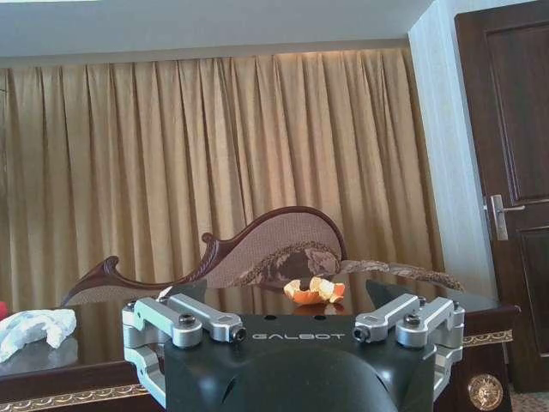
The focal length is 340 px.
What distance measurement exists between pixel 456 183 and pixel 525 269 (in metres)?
0.59

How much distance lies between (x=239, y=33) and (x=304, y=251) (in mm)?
1518

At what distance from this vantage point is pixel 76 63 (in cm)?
245.7

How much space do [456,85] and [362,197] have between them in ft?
3.37

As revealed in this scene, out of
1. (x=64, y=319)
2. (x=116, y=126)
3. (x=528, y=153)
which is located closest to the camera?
(x=64, y=319)

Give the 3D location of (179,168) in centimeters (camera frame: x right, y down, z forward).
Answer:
(-67.7, -28.8, 248.6)

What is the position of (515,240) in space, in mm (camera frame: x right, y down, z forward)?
(1250, 171, 1708)

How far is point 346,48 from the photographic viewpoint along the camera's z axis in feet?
8.82

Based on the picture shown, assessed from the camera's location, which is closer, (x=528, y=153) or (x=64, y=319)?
(x=64, y=319)

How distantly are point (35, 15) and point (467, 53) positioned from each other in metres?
2.36

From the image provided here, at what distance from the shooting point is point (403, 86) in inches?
108.54

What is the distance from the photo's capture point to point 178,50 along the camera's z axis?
8.051ft

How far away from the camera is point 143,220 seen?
2457 millimetres

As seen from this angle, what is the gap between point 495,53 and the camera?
178.8 cm

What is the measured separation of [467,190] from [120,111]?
2410 mm

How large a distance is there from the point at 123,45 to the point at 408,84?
218.6 cm

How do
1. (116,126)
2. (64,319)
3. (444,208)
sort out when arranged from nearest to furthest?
(64,319), (444,208), (116,126)

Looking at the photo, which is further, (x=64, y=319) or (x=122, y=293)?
(x=122, y=293)

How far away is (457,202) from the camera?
2.02 meters

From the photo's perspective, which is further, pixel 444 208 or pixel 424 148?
pixel 424 148

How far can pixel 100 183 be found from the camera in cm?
245.4

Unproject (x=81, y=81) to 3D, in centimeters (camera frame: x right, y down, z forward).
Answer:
(-142.3, -94.6, 249.3)

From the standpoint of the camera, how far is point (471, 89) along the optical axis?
70.60 inches
